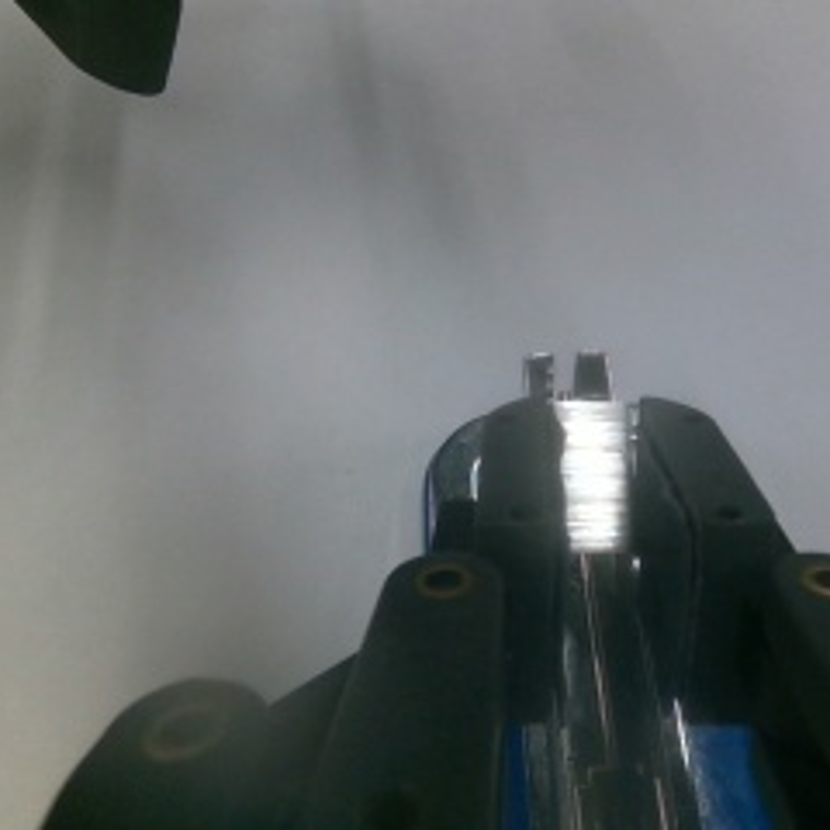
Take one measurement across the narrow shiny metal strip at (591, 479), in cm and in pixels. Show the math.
Actual span ≈ 2.0 cm
Endpoints: (591, 402), (591, 551)
Span in the image = 551 − 402 = 149 px
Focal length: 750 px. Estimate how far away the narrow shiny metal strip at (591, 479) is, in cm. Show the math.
Distance from the camera = focal length × actual span ÷ span in the image = 750 × 2.0 ÷ 149 = 10.1 cm
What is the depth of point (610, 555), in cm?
9.2
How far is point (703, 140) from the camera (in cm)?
21.6
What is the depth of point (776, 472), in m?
0.160
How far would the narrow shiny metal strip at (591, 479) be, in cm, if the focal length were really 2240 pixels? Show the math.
Distance from the camera = focal length × actual span ÷ span in the image = 2240 × 2.0 ÷ 149 = 30.1 cm
